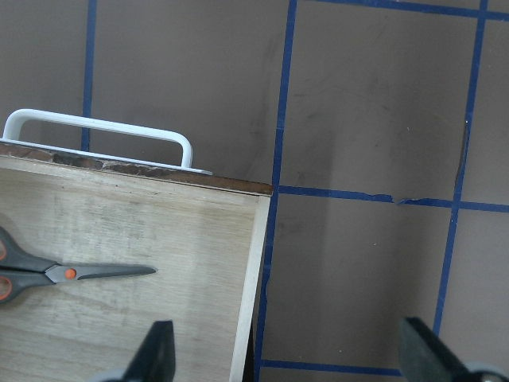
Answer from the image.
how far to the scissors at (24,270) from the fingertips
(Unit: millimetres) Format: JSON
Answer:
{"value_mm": 288}
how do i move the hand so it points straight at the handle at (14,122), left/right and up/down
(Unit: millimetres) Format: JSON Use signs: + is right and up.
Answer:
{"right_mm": -229, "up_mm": 104}
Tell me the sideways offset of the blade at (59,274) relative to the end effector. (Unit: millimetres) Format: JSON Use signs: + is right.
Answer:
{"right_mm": -195}
